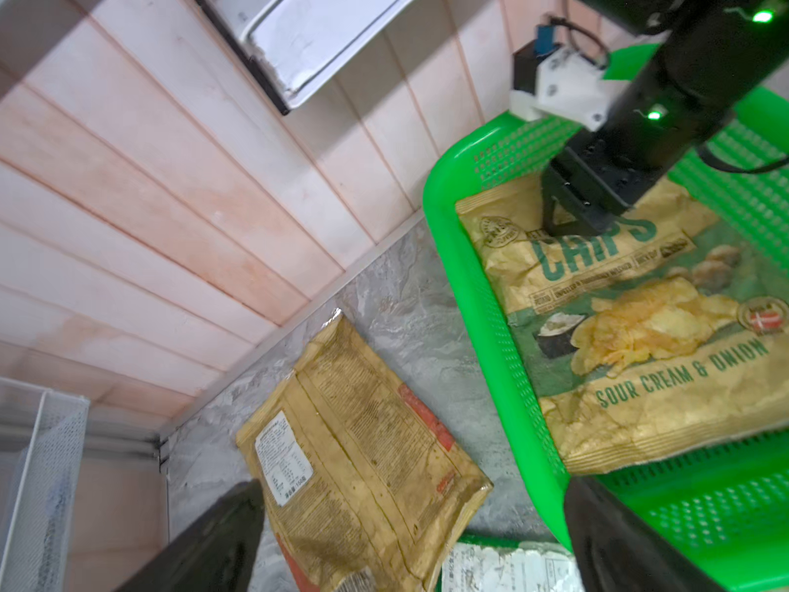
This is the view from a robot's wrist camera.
Q: If the green basket at (775, 506) were pushed sideways toward the image's nearest edge, would it go right or left?
A: right
Q: If the image were rotated by four quarter turns, would the green basket at (775, 506) sit on the right or left?
A: right
